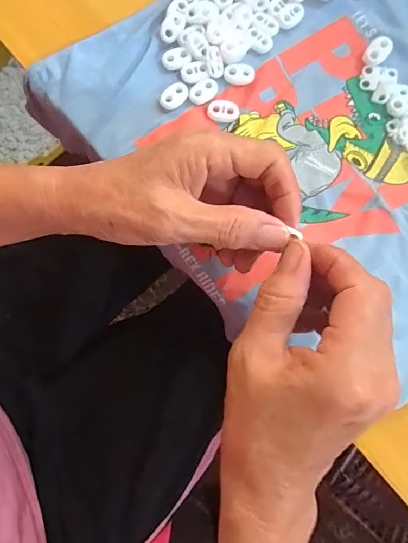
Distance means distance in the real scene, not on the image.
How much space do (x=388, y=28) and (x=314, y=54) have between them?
2.31 inches

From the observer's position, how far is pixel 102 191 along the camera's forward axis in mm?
208

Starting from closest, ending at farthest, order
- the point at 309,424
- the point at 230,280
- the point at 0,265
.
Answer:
the point at 309,424 < the point at 230,280 < the point at 0,265

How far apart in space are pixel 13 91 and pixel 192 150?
29.90 inches

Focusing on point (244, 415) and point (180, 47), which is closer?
point (244, 415)

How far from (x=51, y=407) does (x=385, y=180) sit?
1.150 feet

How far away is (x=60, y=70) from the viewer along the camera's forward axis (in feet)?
0.913

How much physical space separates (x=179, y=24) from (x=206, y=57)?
3.4cm

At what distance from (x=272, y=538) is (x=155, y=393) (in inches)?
8.62

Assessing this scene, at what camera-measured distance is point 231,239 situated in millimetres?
211

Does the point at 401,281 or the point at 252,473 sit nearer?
the point at 252,473

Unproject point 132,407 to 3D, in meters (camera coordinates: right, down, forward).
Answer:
(-0.070, 0.130, 0.408)

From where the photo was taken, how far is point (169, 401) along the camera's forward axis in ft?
1.357

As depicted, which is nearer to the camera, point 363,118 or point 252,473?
point 252,473

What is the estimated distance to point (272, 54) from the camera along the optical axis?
290mm

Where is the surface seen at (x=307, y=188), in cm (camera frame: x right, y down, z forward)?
(7.3, -6.0, 28.8)

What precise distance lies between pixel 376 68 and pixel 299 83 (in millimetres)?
56

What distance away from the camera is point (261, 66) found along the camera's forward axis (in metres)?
0.288

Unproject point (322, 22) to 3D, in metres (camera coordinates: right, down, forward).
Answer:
(0.091, -0.191, 0.295)

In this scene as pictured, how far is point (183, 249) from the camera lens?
28.0 centimetres

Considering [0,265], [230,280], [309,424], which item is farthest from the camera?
[0,265]

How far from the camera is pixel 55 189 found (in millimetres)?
220

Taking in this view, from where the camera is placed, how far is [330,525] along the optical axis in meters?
0.789
